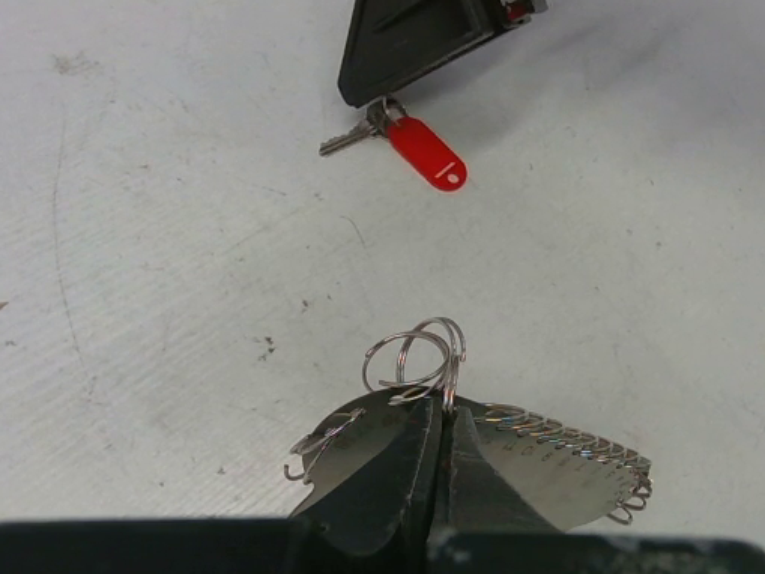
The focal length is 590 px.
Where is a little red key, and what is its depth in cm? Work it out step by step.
Location: (414, 140)
Edge pixels: (395, 120), (461, 186)
Size in the image = √((461 - 395)² + (186 - 120)²) = 93 px
Physical size ≈ 4.9 cm
Distance = focal length · physical size / size in the image = 590 · 4.9 / 93 = 31.1 cm
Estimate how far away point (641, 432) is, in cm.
28.8
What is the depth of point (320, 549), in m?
0.040
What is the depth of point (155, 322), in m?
0.258
